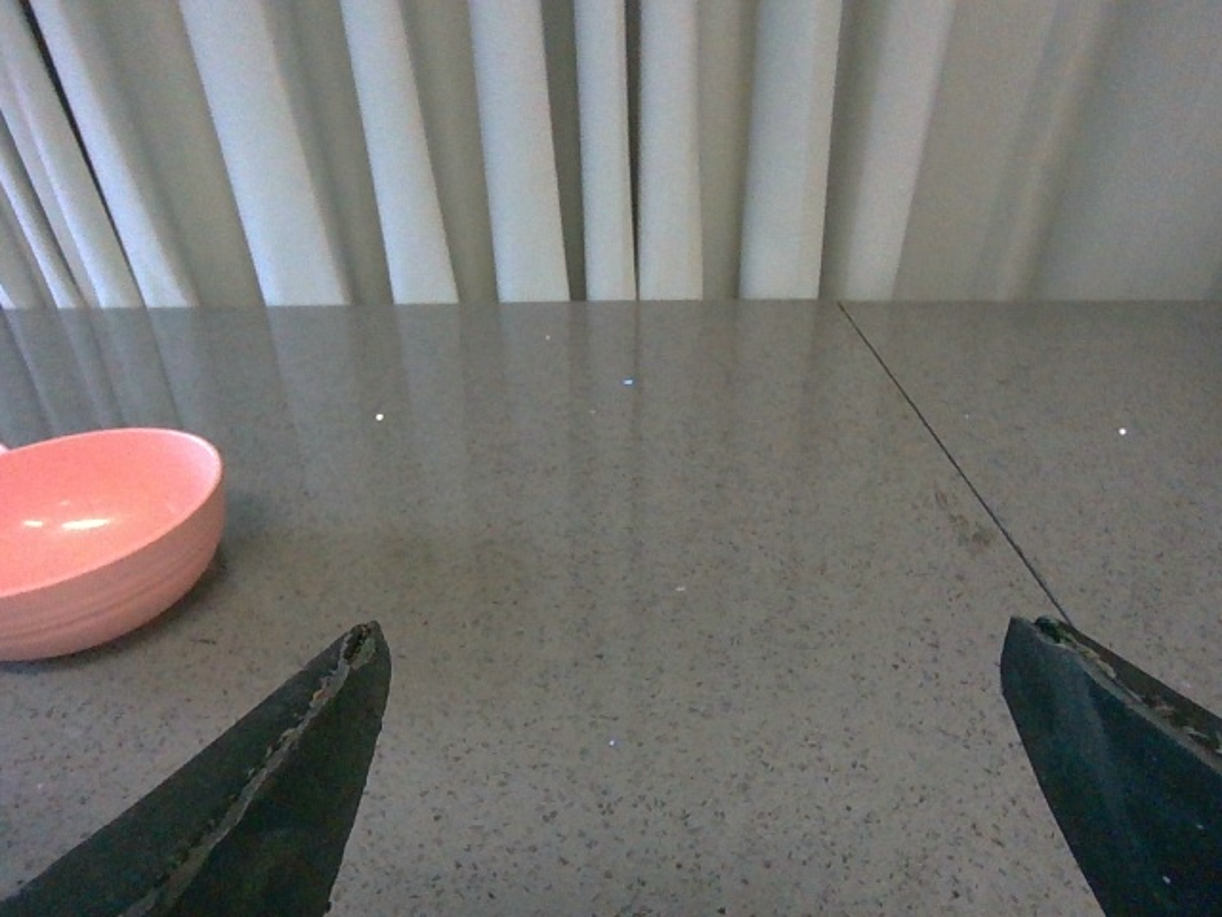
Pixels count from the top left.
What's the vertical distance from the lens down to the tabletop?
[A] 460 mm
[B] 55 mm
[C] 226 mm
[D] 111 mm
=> [C]
